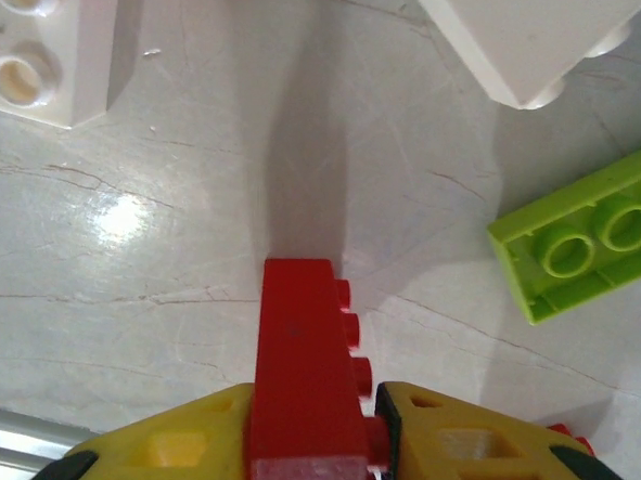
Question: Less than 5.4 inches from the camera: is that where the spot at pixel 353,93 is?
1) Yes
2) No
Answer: 1)

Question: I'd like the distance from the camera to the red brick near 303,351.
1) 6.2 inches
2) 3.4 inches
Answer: 2)

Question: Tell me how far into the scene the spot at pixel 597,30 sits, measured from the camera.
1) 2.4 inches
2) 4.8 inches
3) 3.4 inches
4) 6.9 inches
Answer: 3)

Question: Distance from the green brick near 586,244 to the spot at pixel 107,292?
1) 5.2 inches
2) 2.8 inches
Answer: 1)

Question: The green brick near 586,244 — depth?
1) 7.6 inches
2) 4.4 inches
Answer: 2)

